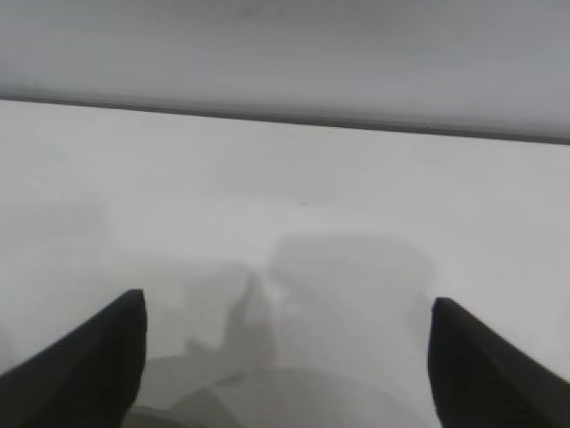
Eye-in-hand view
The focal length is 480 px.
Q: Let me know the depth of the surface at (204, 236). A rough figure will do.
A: Maybe 12 inches.
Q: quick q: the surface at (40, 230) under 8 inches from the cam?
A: no
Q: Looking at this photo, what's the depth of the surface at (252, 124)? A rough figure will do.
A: It's roughly 13 inches from the lens.
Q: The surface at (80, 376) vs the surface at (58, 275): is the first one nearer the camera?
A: yes
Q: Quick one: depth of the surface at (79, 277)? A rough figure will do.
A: The camera is 11 inches from the surface at (79, 277).
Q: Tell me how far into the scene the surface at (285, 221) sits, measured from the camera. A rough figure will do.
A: Looks like 12 inches.
